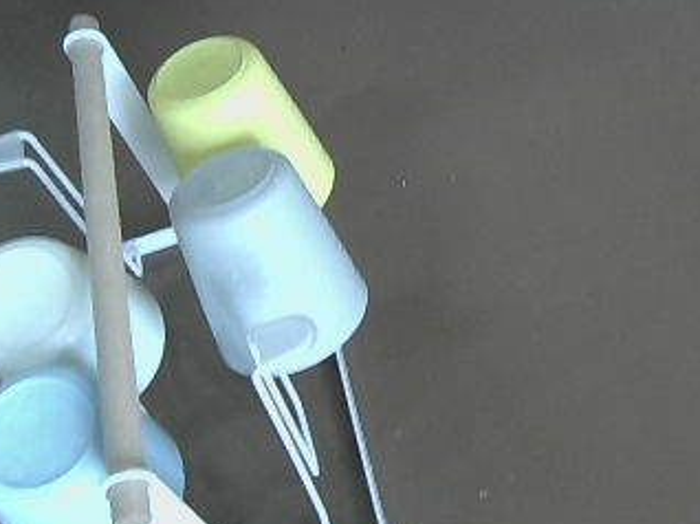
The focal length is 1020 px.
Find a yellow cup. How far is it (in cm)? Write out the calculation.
Pixel: (221, 100)
Endpoints: (180, 173), (292, 99)
Span in pixels = sqrt((292 - 180)^2 + (173 - 99)^2) = 134 px
True span: about 6.2 cm
Depth = focal length * true span / span in pixels = 1020 * 6.2 / 134 = 47.2 cm
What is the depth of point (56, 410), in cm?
40.0
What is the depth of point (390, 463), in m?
0.526
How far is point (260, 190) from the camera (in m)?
0.422
